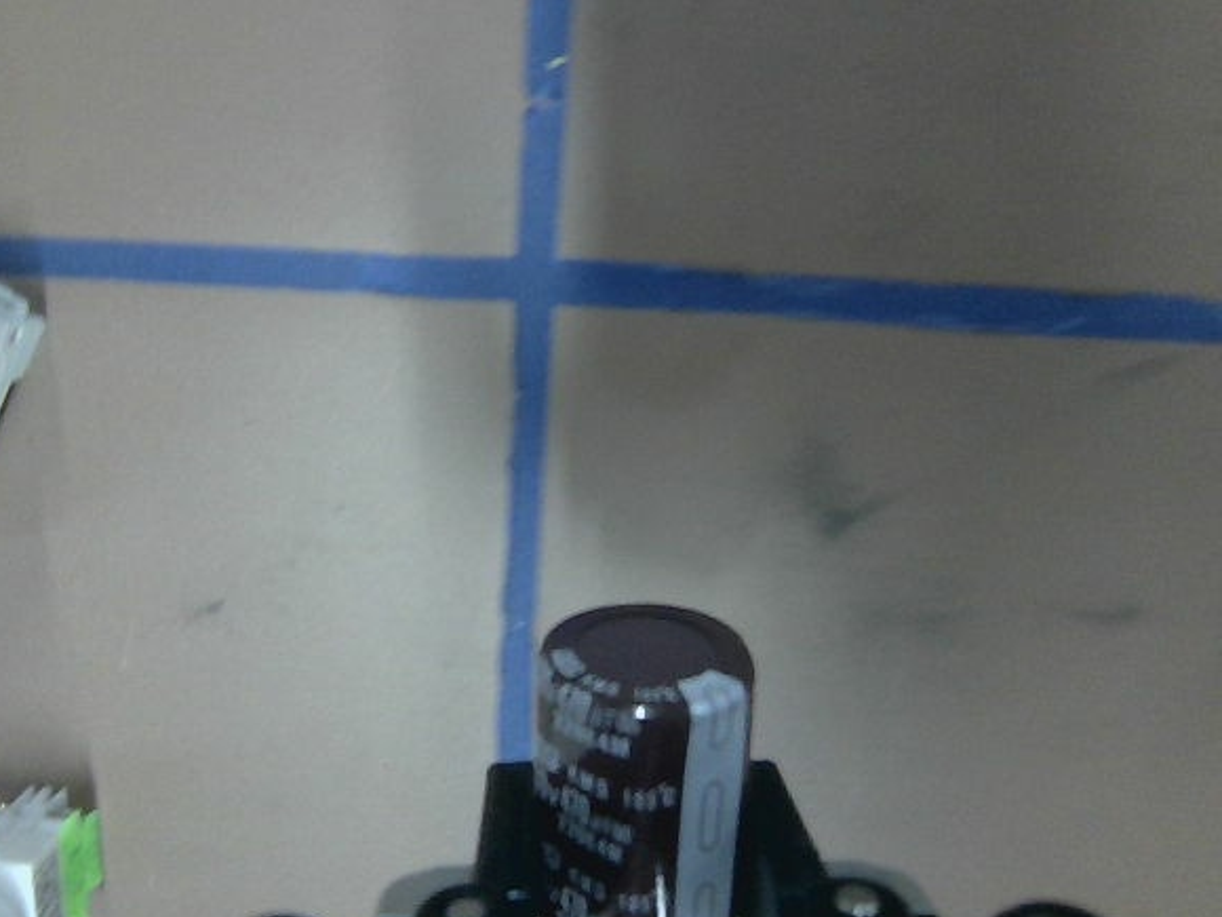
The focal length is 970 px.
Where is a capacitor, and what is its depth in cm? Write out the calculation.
Pixel: (643, 681)
Edges: (536, 790), (742, 790)
Size in pixels = 742 - 536 = 206 px
True size ≈ 2.9 cm
Depth = focal length · true size / size in pixels = 970 · 2.9 / 206 = 13.7 cm
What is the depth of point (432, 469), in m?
0.247
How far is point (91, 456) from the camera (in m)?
0.252
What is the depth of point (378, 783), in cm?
27.3
